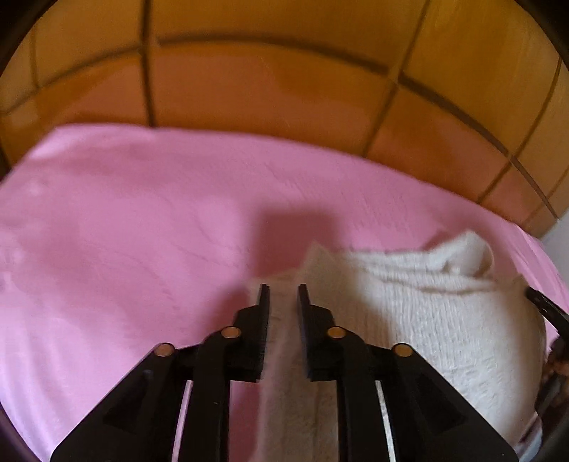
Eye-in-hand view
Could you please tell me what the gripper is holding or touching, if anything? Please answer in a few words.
Possibly the greyish-white cloth

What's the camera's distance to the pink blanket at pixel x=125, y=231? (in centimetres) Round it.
17 cm

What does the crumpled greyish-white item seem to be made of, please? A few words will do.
Soft woven fabric

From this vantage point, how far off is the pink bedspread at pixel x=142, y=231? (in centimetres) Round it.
17 cm

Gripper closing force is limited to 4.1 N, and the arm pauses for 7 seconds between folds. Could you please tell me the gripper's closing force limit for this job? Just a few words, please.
4.1 N

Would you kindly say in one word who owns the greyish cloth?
Unknown

